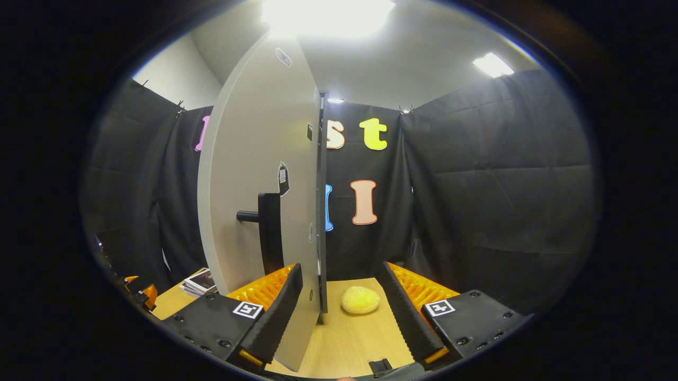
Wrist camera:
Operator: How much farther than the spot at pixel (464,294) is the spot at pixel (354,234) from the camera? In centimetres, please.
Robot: 96.4 cm farther.
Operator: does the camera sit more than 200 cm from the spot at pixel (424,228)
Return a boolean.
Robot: False
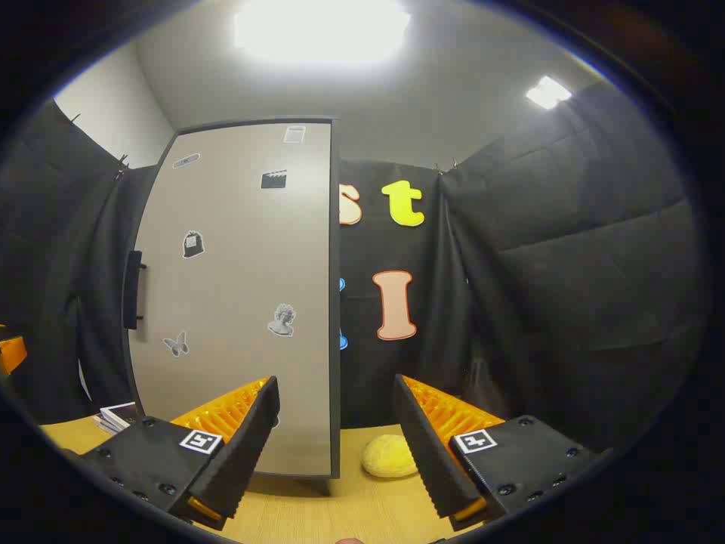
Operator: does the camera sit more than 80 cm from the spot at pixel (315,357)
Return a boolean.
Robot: False
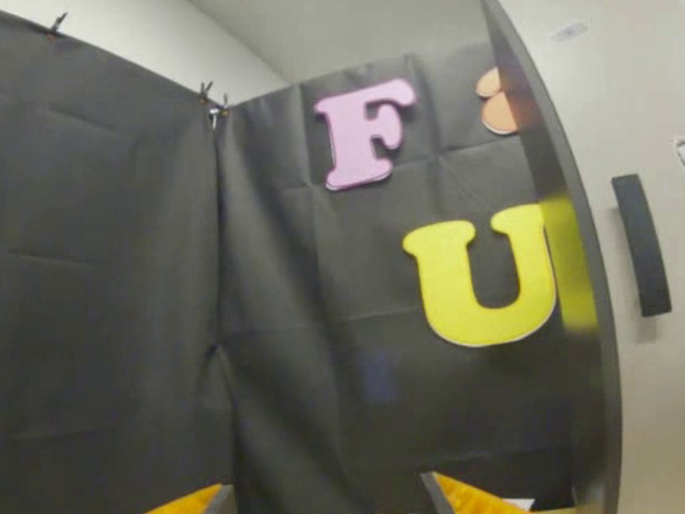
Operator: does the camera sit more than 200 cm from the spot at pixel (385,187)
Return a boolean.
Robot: False
